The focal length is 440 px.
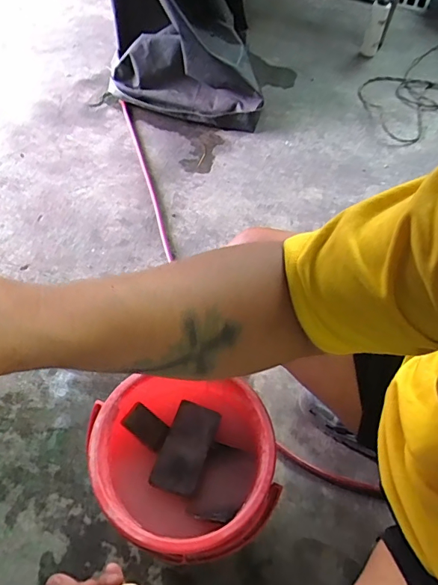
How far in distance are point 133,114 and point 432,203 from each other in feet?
4.325

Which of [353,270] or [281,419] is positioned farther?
[281,419]

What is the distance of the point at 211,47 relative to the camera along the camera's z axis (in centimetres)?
128.7

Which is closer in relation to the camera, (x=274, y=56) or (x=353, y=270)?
(x=353, y=270)

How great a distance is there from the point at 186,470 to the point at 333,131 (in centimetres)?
115.4

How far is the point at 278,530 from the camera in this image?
749 millimetres

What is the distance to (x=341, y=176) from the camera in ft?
4.199

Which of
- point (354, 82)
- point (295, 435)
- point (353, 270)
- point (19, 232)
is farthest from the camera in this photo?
point (354, 82)

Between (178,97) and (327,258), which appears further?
(178,97)

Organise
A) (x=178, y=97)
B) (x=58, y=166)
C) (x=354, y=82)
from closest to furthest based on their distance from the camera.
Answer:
(x=58, y=166)
(x=178, y=97)
(x=354, y=82)

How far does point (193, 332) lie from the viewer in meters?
0.288

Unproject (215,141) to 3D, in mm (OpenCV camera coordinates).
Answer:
(-10, -463, 1361)

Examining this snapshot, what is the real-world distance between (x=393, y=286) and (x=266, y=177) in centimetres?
102.9

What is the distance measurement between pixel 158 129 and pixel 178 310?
1224 millimetres

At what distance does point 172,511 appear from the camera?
61.3cm

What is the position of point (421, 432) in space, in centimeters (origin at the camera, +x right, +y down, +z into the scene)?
(18.8, 12.9, 41.1)

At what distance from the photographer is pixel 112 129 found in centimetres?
137.2

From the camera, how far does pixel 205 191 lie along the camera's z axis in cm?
120.9

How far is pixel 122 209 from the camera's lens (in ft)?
3.794

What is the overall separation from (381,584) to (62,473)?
0.559 metres

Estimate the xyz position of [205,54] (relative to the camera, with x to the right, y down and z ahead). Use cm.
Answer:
(-3.8, -69.0, 128.2)

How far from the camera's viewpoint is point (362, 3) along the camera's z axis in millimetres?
2035

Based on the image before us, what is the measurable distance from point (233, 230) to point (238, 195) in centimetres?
13.1
